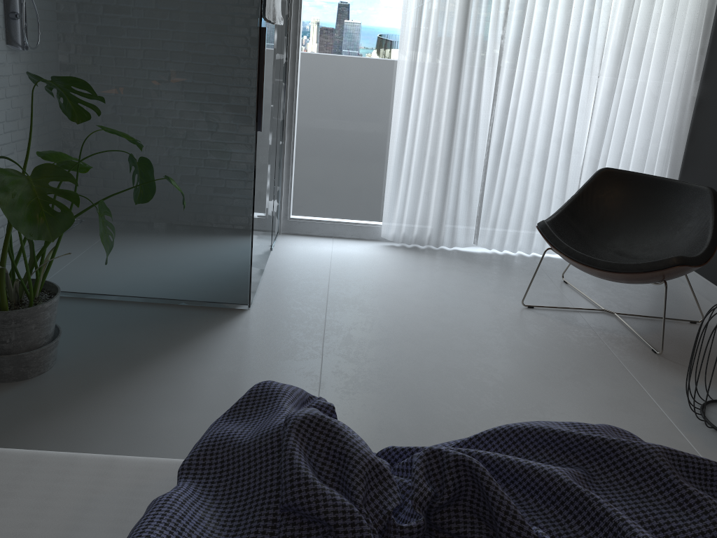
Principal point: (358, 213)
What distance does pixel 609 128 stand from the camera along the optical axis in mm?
3831

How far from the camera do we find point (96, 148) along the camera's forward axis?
8.82 feet

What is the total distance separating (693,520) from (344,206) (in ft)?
10.7

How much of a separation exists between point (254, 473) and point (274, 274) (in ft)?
7.88

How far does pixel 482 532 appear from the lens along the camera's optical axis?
35.4 inches

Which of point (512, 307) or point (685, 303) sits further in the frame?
point (685, 303)

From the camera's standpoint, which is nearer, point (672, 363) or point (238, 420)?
point (238, 420)

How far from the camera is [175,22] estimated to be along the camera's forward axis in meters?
2.55

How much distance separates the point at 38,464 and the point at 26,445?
0.84 m

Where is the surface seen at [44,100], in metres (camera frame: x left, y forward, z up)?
(1.34, 2.63, 0.48)

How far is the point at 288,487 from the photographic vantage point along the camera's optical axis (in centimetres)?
87

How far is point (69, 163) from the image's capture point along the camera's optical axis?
239 cm

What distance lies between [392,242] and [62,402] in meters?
2.38

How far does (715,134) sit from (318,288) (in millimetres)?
2442

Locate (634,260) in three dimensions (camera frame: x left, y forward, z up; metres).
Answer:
(-1.40, 3.13, -0.23)

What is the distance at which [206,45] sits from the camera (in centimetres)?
258

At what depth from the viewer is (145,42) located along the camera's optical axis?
2572mm

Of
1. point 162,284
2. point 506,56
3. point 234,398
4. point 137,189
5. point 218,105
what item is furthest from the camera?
point 506,56

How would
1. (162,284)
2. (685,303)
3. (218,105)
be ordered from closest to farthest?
(218,105), (162,284), (685,303)

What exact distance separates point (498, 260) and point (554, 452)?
9.43 feet

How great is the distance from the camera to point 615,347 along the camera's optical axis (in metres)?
2.81

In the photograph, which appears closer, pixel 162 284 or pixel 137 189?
pixel 137 189

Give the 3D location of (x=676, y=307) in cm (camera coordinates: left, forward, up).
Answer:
(-172, 335, -51)
